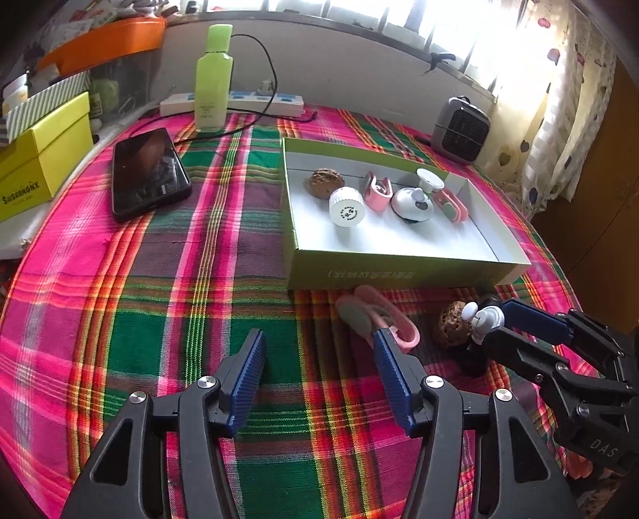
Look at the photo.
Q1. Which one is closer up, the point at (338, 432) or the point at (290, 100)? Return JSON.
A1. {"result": "point at (338, 432)"}

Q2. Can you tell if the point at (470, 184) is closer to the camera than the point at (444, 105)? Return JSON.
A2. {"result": true}

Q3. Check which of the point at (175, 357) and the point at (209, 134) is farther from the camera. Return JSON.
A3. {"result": "point at (209, 134)"}

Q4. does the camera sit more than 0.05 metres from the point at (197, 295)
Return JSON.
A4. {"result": true}

